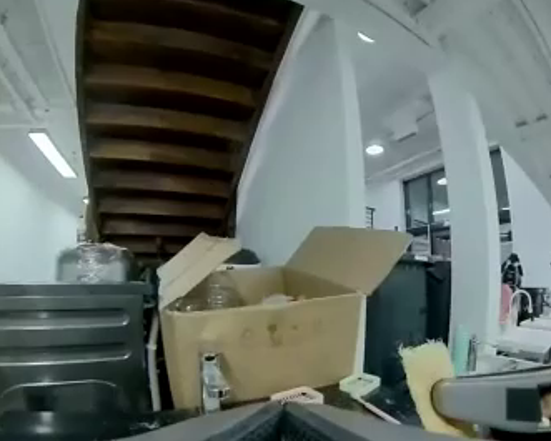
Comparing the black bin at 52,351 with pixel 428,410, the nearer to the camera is pixel 428,410.
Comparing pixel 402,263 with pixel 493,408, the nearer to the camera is pixel 493,408.
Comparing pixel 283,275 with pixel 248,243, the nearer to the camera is pixel 283,275.
